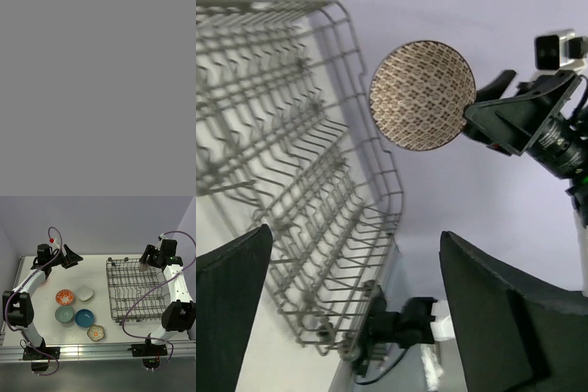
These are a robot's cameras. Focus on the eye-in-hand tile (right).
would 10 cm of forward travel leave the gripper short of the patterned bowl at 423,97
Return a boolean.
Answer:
true
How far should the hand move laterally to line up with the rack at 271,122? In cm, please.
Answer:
For the rack at 271,122: 15 cm left.
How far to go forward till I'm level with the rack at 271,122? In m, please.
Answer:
Looks like 0.32 m.
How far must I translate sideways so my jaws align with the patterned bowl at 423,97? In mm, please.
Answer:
From here, 61 mm right.
